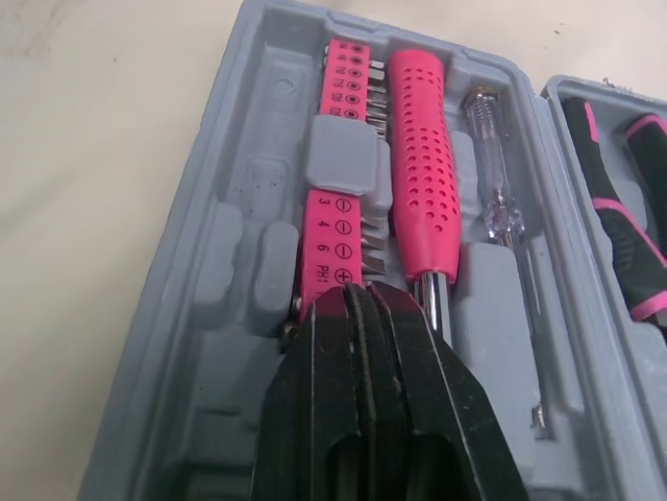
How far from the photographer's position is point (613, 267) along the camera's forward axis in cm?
13.0

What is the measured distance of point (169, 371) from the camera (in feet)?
0.282

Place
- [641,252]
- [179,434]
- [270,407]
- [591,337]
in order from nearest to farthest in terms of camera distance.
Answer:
[270,407], [179,434], [591,337], [641,252]

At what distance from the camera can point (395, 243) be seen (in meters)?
0.123

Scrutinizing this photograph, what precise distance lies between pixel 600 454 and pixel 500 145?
102 mm

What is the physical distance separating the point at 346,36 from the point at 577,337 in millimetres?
131

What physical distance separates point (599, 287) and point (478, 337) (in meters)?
0.043

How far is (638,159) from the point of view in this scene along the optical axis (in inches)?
6.57

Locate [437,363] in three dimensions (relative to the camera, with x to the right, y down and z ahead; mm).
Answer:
(17, 18, 65)

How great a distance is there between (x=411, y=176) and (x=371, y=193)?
16 millimetres

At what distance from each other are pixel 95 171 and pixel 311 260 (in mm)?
71

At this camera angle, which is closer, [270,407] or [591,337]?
[270,407]

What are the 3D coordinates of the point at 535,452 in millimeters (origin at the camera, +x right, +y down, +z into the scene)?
(49, 48, 96)

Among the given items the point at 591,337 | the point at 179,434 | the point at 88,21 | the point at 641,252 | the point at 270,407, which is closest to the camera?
the point at 270,407

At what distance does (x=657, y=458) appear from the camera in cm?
9.6

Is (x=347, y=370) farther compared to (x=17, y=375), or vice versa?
(x=17, y=375)

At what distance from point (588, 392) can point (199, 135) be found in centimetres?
12.5

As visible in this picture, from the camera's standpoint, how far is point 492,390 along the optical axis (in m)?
0.100

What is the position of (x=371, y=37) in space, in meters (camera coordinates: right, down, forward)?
(0.016, -0.083, 0.157)

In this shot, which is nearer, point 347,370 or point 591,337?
point 347,370

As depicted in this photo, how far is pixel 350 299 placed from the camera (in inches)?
3.45

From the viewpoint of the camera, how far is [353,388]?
6.0 cm

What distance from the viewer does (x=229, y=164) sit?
0.119 meters
